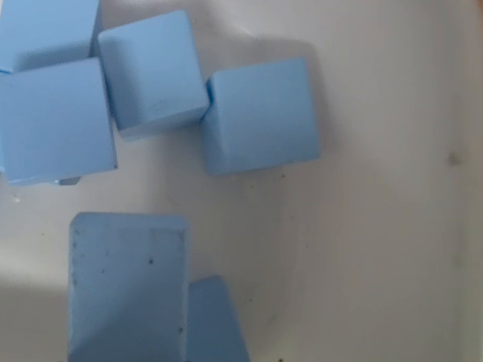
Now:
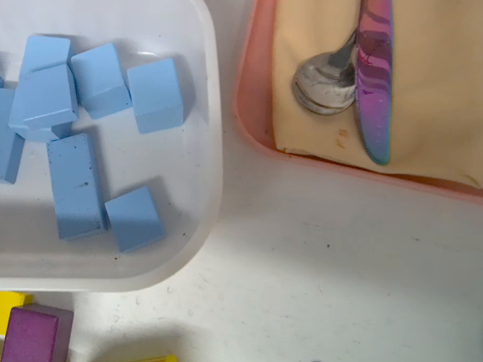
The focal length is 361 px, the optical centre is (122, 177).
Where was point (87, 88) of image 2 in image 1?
[133, 101]
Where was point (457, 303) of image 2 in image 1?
out of view
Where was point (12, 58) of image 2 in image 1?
out of view
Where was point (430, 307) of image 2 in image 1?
out of view
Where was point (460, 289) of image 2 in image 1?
out of view
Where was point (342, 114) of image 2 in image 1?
out of view
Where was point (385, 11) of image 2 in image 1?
out of view
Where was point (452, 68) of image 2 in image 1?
out of view
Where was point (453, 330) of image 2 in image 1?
out of view
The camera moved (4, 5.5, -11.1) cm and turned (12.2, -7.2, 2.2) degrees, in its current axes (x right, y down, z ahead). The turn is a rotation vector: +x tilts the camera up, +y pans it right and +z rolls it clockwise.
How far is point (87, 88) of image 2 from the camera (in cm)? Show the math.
Same point in image 1: (133, 101)
Lens distortion: small, but non-square pixels can throw off triangulation
Estimated depth ≈ 22.6 cm
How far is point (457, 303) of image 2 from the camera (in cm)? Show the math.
Same point in image 1: out of view, so can't triangulate
Estimated depth ≈ 19.3 cm
